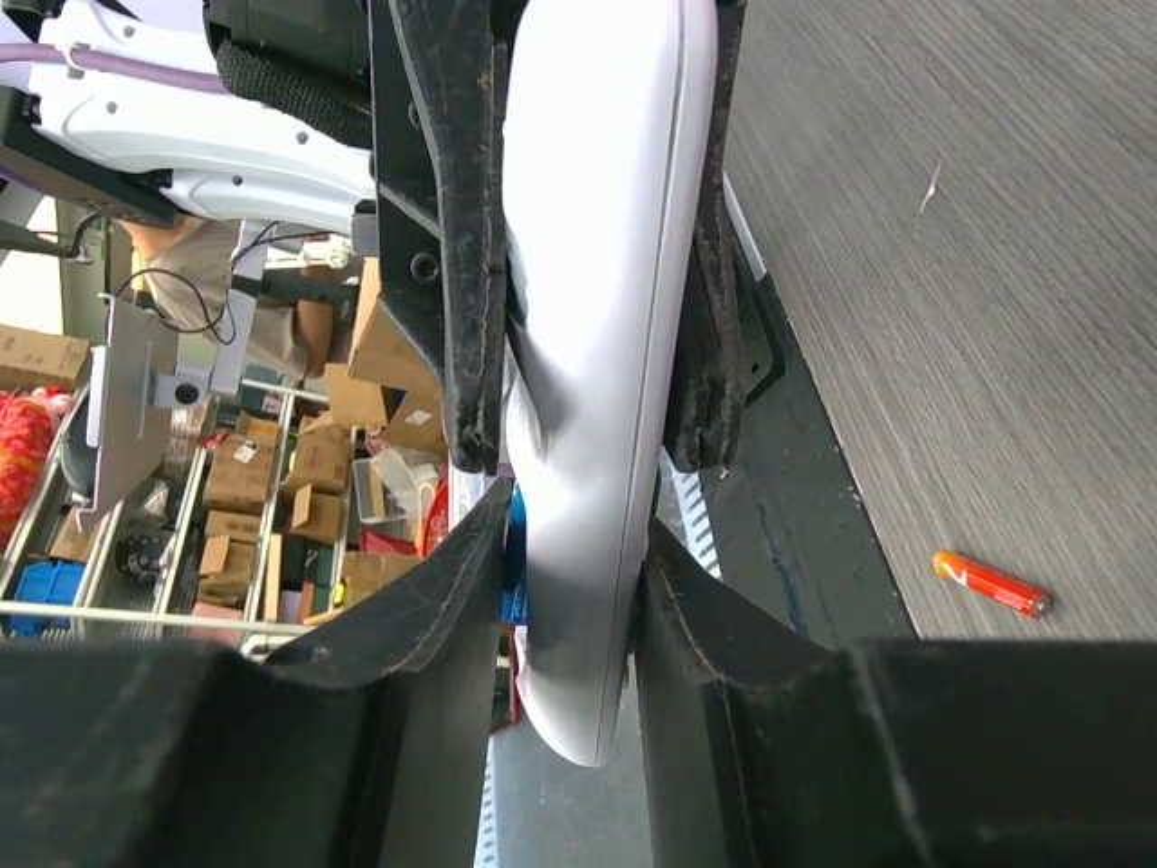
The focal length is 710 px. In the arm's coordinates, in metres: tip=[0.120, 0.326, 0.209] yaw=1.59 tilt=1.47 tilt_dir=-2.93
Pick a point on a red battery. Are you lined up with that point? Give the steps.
Red battery: pixel (1018, 595)
Where the gripper would land if lowered vertically: (1093, 623)
Offset right in the picture ≈ -0.018 m
Offset up in the picture ≈ 0.012 m
Picture right, in the arm's axes = (cos(yaw), sin(yaw)) = (cos(1.59), sin(1.59)) = (-0.019, 1.000)
Picture up, in the arm's axes = (-sin(yaw), cos(yaw)) = (-1.000, -0.019)
Move = offset right × picture right + offset up × picture up = -0.018 × (-0.019, 1.000) + 0.012 × (-1.000, -0.019) = (-0.012, -0.018) m
Target = tip + move = (0.120, 0.326) + (-0.012, -0.018) = (0.108, 0.308) m
Length of the move = √((-0.012)² + (-0.018)²) = 0.022 m
Lined up (within 0.02 m)? 0.022 ≥ 0.02, so no
